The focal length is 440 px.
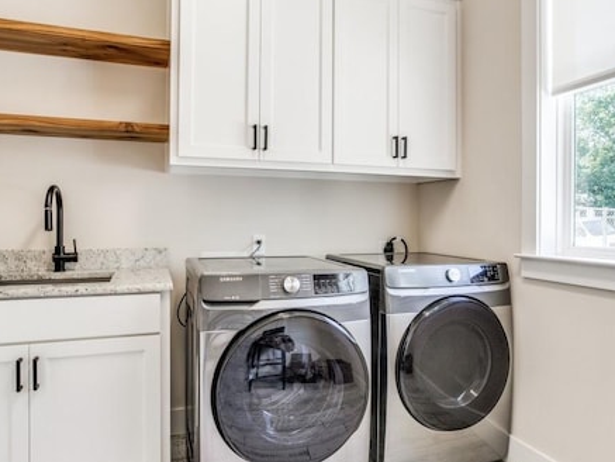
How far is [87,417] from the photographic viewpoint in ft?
5.45

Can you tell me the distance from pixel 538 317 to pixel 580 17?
1256mm

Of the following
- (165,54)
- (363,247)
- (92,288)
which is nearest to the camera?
(92,288)

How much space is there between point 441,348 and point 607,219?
847mm

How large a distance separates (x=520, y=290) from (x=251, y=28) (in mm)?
1704

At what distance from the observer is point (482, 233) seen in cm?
226

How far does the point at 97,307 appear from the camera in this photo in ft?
5.43

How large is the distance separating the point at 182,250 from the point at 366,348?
1.12 metres

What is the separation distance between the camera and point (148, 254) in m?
2.27

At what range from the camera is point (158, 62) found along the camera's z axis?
2.14 m

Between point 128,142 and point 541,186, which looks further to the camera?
point 128,142

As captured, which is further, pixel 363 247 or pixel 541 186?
pixel 363 247

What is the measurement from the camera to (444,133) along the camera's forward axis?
2.35 m

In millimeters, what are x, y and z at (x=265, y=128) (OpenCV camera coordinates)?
(-193, -470, 2016)

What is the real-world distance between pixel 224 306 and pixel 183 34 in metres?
1.17

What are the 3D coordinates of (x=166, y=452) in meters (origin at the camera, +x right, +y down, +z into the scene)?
(-0.56, 0.87, 1.77)

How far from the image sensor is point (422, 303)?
188 centimetres

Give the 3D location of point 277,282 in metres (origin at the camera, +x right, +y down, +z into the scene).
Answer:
(-0.11, 0.19, 1.65)

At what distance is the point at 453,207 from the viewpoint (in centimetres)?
247

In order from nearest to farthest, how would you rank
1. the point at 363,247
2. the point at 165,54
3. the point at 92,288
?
1. the point at 92,288
2. the point at 165,54
3. the point at 363,247

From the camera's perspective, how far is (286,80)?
80.6 inches

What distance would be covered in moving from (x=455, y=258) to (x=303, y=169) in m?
0.93

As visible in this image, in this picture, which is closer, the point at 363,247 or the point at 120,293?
the point at 120,293
